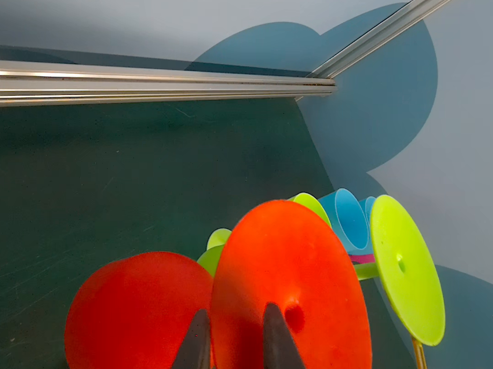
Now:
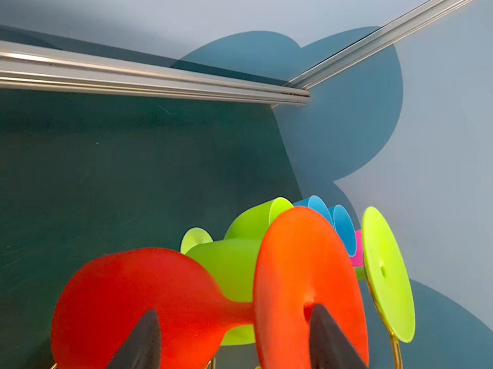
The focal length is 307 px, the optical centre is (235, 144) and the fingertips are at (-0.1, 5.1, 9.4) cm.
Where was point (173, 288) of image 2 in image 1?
[172, 292]
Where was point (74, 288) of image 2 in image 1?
[85, 294]
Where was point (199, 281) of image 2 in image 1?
[199, 285]
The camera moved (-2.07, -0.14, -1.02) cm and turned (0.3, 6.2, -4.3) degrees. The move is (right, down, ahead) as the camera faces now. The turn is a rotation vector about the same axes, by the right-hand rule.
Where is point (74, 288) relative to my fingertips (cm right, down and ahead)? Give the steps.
Match in image 1: (85, 294)
Lens distortion: small
With the camera's turn undone = (85, 294) rotated by (-0.3, -6.2, 4.3) degrees = (29, 292)
Shift in x = 29 - 74 = -45 px
Pixels from centre = 29 - 235 = -206 px
Depth = (focal length × move right - pixels from centre × move ahead) / shift = (307 × (-2.07) - (-206) × (-1.02)) / (-45) = (-635.49 - 210.12) / (-45) = -845.61 / (-45) = 18.8 cm
Right of the camera ≈ -9.8 cm
Down from the camera ≈ 8.1 cm
From the fingertips = (right, down, depth) - fingertips = (-9.8, 8.1, 18.8) - (-0.1, 5.1, 9.4) = (-9.7, 3.0, 9.4) cm
Between the fingers? no
